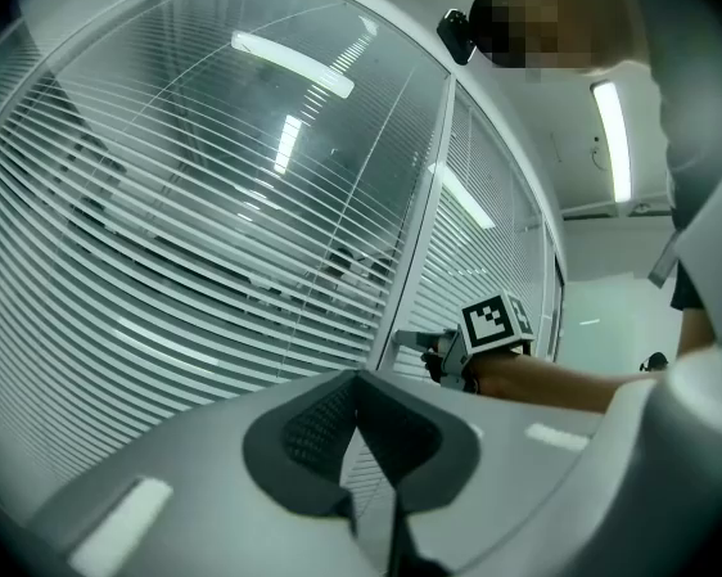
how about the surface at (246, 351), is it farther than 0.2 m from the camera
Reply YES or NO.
YES
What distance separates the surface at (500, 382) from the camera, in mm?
189 mm
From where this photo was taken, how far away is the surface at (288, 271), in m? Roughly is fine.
0.29 m
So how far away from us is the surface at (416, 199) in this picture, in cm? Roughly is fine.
41 cm
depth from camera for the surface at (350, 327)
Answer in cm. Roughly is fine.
35 cm
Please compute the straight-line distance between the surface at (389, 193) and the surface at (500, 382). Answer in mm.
380 mm
